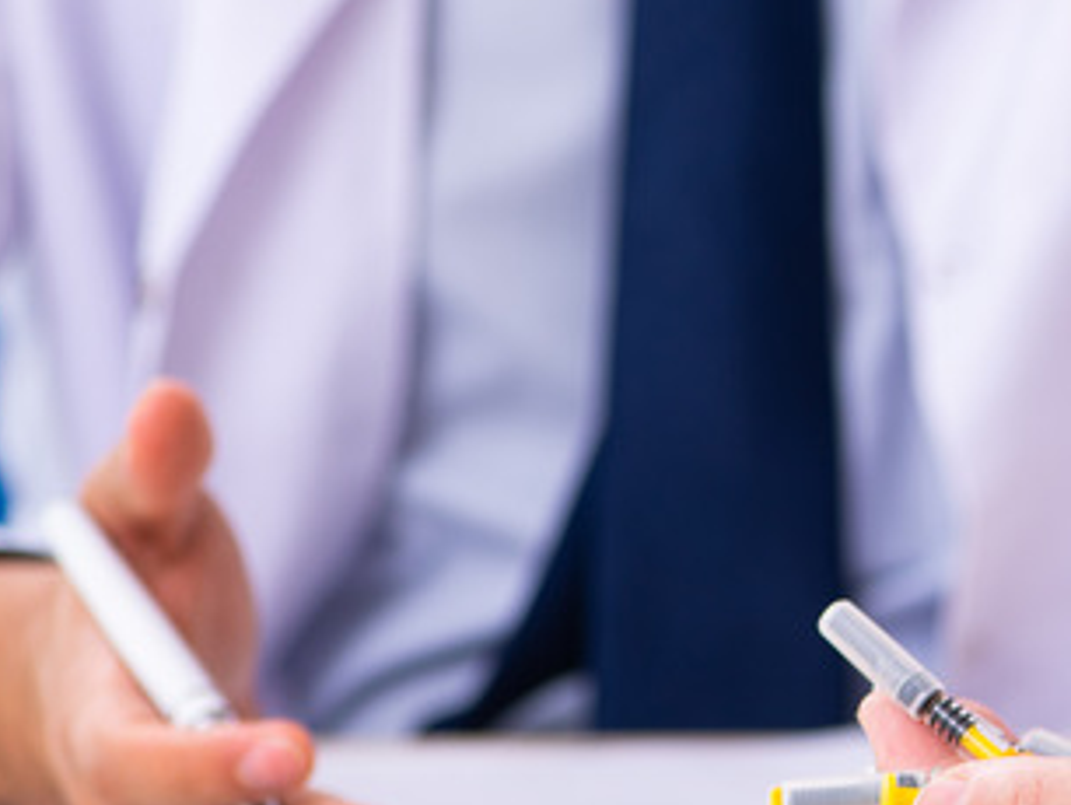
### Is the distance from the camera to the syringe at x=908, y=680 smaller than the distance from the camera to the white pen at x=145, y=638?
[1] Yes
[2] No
[1]

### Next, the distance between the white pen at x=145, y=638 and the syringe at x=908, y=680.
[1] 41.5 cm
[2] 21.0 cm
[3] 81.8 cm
[2]

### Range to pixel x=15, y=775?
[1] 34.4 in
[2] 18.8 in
[1]

